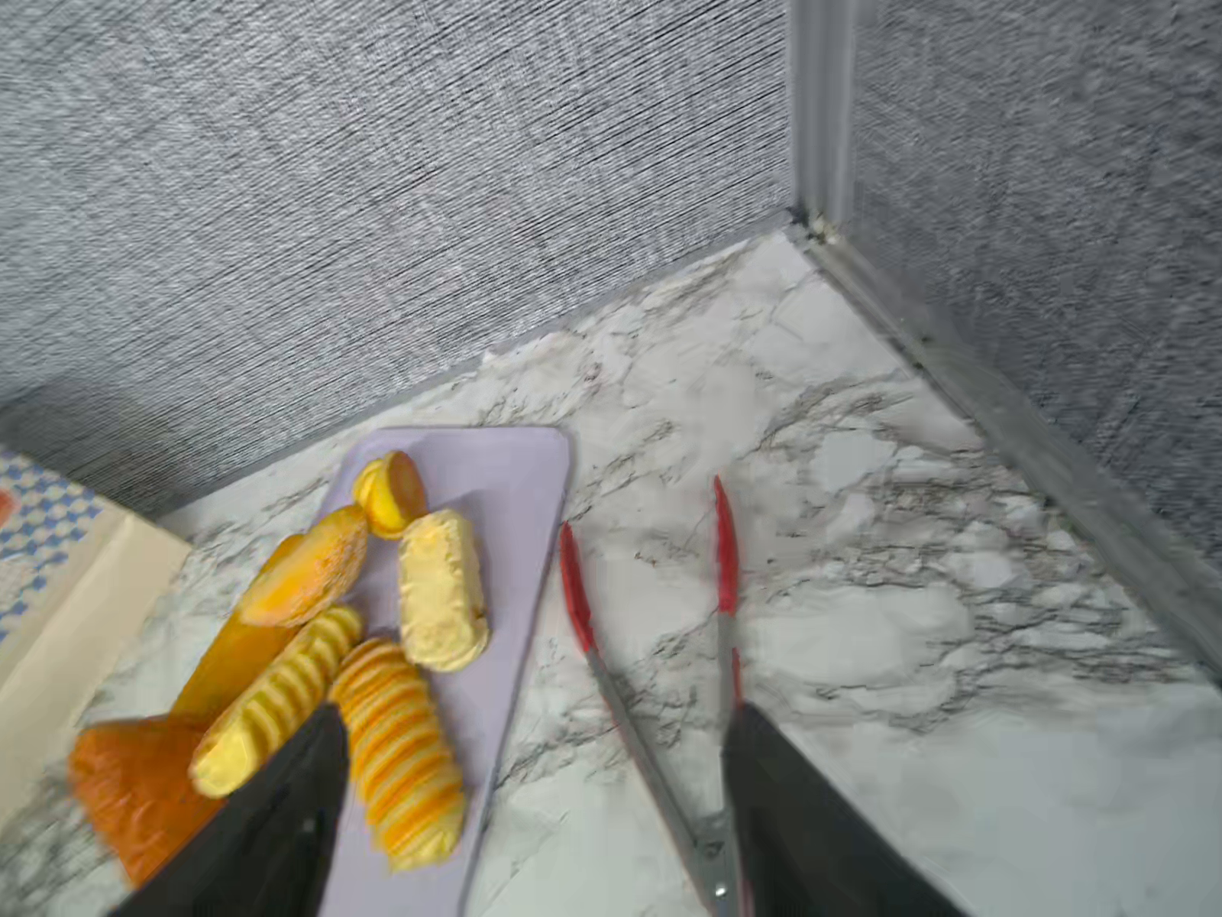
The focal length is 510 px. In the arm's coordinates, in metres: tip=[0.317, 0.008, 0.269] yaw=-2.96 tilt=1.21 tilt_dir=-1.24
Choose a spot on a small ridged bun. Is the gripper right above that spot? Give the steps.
Small ridged bun: at (403, 769)
Where the gripper would land: (706, 850)
Gap right in the image ≈ -0.170 m
Gap up in the image ≈ 0.040 m
Image right, in the arm's axes = (cos(yaw), sin(yaw)) = (cos(-2.96), sin(-2.96)) = (-0.984, -0.181)
Image up, in the arm's axes = (-sin(yaw), cos(yaw)) = (0.181, -0.984)
Move = gap right * image right + gap up * image up = -0.170 * (-0.984, -0.181) + 0.040 * (0.181, -0.984) = (0.175, -0.009) m
Goal = tip + move = (0.317, 0.008) + (0.175, -0.009) = (0.492, -0.001) m
Distance to move = sqrt(0.175^2 + (-0.009)^2) = 0.175 m
Lined up (within 0.02 m)? 0.175 >= 0.02, so no
